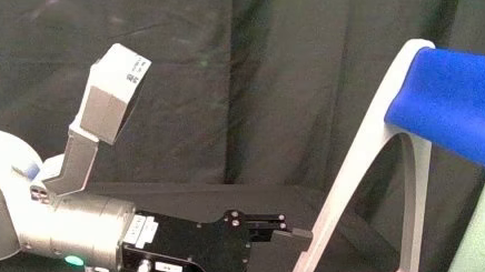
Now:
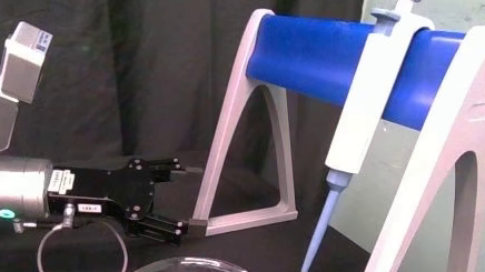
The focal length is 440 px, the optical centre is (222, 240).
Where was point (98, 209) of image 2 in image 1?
[178, 271]
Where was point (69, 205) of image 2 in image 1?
[145, 262]
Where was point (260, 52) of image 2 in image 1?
[410, 94]
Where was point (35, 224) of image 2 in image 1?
[107, 271]
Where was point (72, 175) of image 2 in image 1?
[155, 225]
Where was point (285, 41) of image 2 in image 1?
[448, 85]
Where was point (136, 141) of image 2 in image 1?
[240, 169]
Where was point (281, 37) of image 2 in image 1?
[444, 78]
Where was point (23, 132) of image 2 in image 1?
[126, 148]
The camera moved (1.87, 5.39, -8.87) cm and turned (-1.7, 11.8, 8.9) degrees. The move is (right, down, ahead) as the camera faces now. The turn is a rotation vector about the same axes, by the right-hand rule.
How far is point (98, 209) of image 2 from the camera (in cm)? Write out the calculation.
Match in image 1: (178, 271)
Lens distortion: small
Corrected for the turn = (178, 271) rotated by (1.7, -11.8, -8.9) degrees = (88, 273)
Parallax in y = 273 - 209 = 64 px
Pixels from centre = 273 - 240 = 33 px
Depth = (focal length × move down - pixels from centre × move ahead) / parallax = (440 × 5.39 - 33 × (-8.87)) / 64 = (2371.6 - (-292.71)) / 64 = 2664.31 / 64 = 41.6 cm
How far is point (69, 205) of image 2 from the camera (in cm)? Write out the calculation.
Match in image 1: (145, 262)
Lens distortion: small
Corrected for the turn = (145, 262) rotated by (1.7, -11.8, -8.9) degrees = (51, 269)
Parallax in y = 269 - 205 = 64 px
Pixels from centre = 269 - 240 = 29 px
Depth = (focal length × move down - pixels from centre × move ahead) / parallax = (440 × 5.39 - 29 × (-8.87)) / 64 = (2371.6 - (-257.23)) / 64 = 2628.83 / 64 = 41.1 cm
